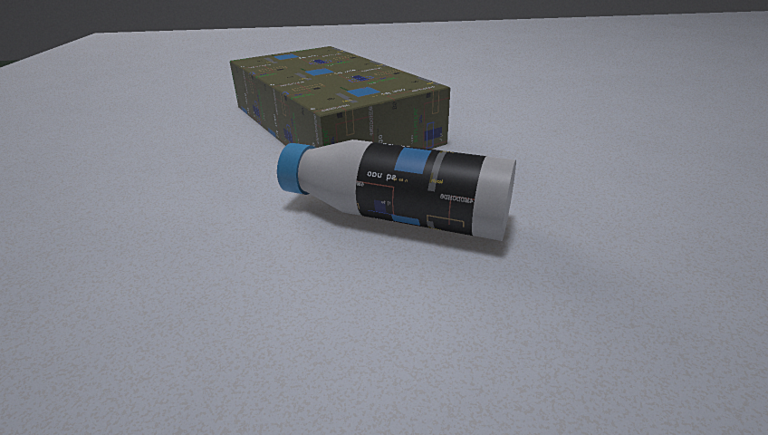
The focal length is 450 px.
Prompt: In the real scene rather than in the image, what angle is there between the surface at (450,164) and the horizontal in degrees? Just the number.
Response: 21

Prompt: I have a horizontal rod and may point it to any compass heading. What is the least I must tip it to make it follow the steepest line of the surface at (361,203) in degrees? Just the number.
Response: 79

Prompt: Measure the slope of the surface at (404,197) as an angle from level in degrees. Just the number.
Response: 78

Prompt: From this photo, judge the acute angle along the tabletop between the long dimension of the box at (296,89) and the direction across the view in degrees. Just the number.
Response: 57

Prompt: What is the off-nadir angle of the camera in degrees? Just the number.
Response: 58

